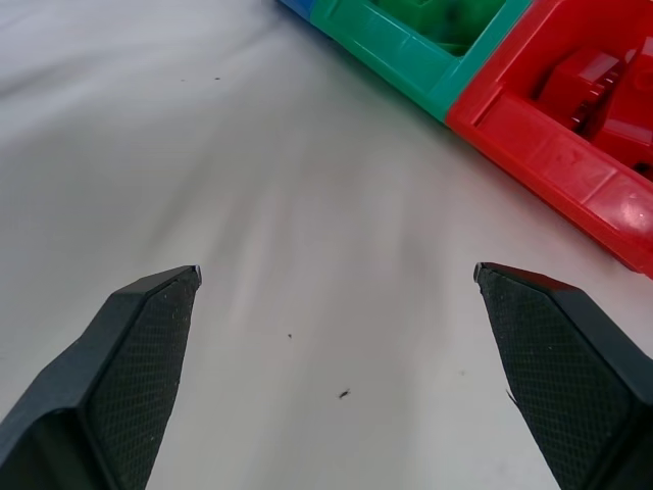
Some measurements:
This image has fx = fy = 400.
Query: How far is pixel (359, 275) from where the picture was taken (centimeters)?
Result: Approx. 18.4 cm.
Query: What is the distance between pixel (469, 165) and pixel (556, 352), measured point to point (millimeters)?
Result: Approx. 169 mm.
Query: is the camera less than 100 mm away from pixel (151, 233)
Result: No.
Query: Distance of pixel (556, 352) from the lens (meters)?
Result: Approx. 0.070 m.
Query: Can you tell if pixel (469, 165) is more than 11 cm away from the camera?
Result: Yes.
